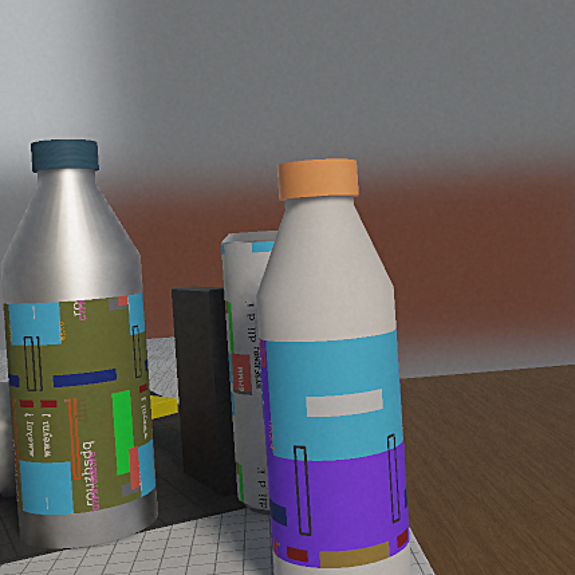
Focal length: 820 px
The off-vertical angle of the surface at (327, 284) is 22 deg.
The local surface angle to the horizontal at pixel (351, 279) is 68 deg.
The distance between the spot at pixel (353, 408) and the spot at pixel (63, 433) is 14.9 centimeters.
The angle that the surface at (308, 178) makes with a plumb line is 0 deg.
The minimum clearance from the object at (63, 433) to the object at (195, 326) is 3.3 centimeters.
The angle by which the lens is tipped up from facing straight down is 87 deg.
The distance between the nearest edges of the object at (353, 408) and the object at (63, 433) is 8.8 centimeters.
